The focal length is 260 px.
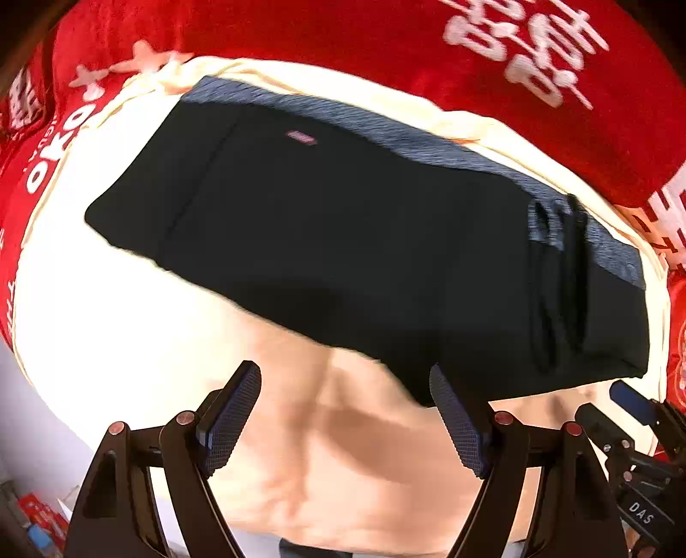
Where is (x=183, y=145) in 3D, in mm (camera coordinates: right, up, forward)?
(-145, 129, 177)

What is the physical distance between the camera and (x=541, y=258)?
7.37 inches

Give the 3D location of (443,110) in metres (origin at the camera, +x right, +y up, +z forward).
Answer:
(0.104, 0.192, 0.220)

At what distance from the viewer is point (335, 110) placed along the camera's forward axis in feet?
0.64

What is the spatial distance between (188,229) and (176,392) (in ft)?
0.41

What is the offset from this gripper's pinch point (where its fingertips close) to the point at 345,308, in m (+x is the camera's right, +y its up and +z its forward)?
(0.000, 0.023, 0.037)

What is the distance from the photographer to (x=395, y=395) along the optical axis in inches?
6.78

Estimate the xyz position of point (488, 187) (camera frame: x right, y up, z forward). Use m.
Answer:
(0.129, 0.092, 0.201)

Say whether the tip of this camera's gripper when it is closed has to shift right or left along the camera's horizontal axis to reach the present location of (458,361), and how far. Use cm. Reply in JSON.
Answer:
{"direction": "right", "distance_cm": 7.8}

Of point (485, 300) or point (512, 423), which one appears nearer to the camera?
point (512, 423)

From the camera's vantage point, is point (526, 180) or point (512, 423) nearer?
point (512, 423)

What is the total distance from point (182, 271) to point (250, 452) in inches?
5.56

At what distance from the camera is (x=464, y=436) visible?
69mm

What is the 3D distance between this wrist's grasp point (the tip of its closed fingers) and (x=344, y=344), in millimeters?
35

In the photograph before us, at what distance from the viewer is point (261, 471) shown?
0.16 meters

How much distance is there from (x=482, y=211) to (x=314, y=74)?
0.703 ft

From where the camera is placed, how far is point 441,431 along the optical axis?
0.17 metres

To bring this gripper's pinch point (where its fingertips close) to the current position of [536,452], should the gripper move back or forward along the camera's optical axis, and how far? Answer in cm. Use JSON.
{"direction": "back", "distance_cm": 7.7}

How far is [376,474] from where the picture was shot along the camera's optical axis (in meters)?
0.17

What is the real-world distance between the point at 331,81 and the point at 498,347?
0.935ft

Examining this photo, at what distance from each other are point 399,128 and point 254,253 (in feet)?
0.54

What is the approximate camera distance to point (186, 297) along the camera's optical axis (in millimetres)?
174

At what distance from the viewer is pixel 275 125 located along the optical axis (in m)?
0.19

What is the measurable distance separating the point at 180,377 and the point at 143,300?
0.227 feet
